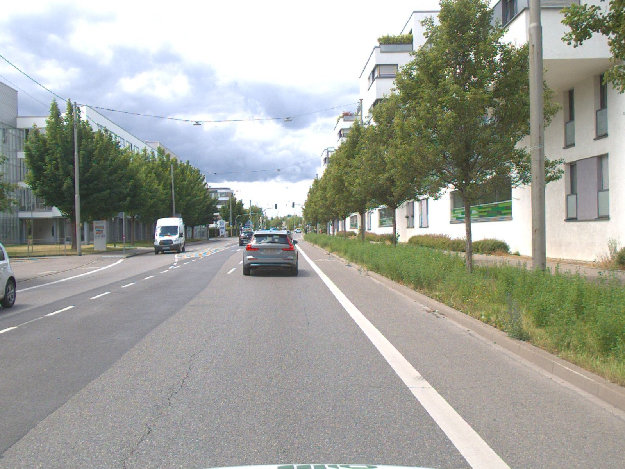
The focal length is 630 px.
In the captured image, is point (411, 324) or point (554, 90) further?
point (554, 90)

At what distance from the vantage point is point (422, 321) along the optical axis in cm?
1091

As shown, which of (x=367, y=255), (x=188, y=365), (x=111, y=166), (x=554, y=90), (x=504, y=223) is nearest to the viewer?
(x=188, y=365)

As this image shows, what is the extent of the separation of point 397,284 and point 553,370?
9803 mm

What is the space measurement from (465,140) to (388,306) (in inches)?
207

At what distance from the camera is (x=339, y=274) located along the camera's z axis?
22343 mm

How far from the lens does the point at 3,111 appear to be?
74713 mm

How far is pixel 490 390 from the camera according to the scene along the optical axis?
20.2 feet

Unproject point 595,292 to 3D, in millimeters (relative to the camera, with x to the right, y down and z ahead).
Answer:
(3847, 748, 8693)

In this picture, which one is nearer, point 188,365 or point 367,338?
point 188,365

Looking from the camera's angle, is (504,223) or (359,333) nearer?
(359,333)

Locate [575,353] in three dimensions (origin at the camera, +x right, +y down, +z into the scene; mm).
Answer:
(2851, 1231, 6924)

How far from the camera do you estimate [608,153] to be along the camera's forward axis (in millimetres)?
23140

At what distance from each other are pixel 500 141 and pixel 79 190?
33959mm

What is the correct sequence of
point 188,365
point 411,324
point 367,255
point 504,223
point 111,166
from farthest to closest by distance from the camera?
point 111,166
point 504,223
point 367,255
point 411,324
point 188,365

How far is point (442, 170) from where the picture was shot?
1683 cm

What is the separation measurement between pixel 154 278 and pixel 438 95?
1087 centimetres

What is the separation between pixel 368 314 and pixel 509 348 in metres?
3.61

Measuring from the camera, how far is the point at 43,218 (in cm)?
7897

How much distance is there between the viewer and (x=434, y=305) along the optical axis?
1249 centimetres

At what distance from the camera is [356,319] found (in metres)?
11.0

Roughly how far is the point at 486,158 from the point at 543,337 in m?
9.30

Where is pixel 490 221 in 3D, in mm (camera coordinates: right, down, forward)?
(10150, -708, 36409)
